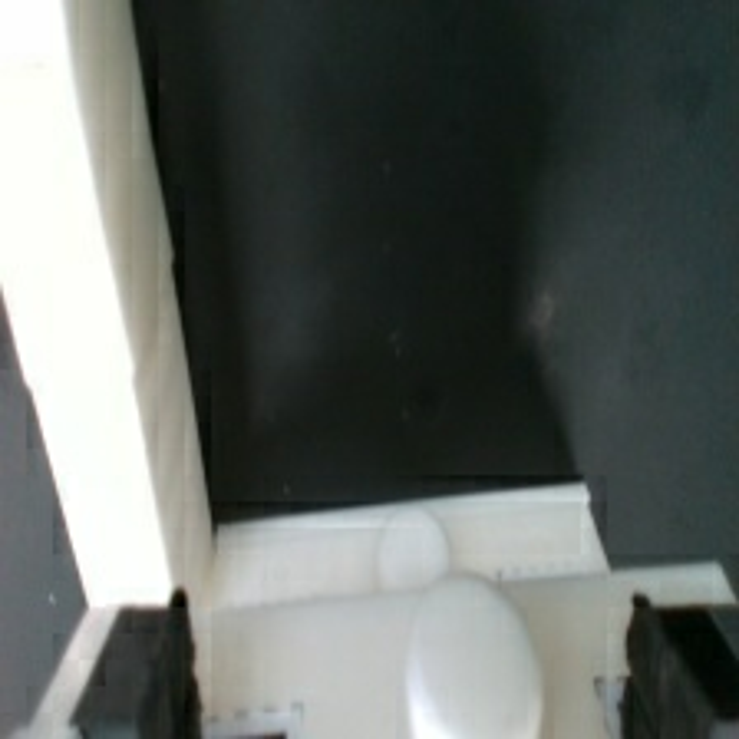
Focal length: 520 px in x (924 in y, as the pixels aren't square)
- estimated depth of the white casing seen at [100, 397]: 106 mm
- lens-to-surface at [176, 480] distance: 129 mm
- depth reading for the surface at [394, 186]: 128 mm
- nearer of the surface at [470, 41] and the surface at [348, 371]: The surface at [470, 41]
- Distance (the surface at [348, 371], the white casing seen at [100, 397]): 61 mm
